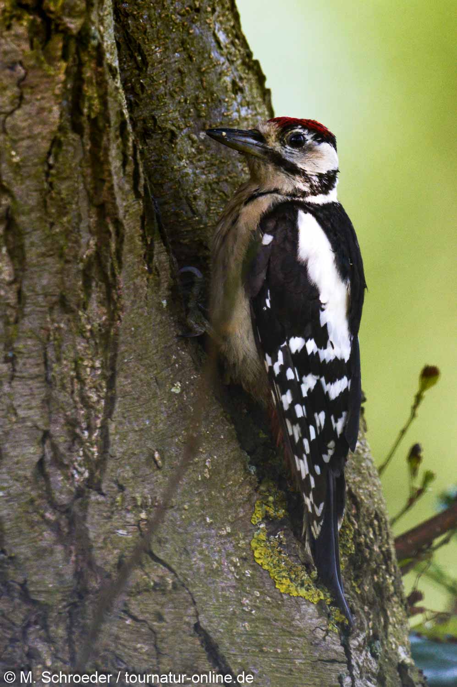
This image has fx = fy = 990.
A grasp on the great spotted woodpecker @ (295, 313) requires a jaw opening of about 6.1 cm.
